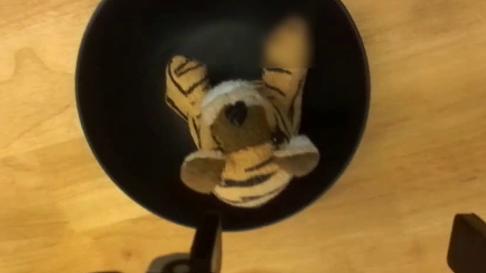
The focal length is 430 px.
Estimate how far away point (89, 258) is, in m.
0.37
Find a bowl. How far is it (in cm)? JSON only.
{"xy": [199, 15], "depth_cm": 28.3}
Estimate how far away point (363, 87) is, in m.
0.25
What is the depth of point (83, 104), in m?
0.25
